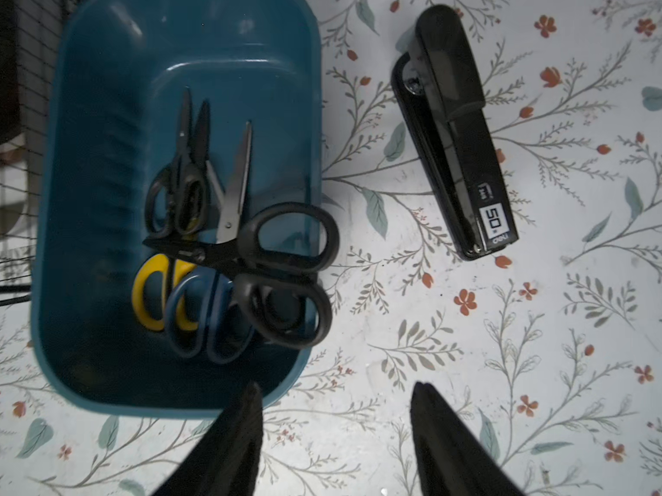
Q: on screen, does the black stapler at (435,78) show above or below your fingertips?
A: The black stapler at (435,78) appears above the fingertips in the frame.
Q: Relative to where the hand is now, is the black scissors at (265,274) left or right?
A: Looks like left.
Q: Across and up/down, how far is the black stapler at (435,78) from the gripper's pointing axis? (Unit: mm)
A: It's 50 millimeters to the right and 87 millimeters up.
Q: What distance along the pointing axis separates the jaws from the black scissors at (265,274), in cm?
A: About 7.4 centimeters along the axis.
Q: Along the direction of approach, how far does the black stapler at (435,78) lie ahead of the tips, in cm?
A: About 13.2 centimeters along the axis.
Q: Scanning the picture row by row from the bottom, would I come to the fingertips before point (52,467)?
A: No.
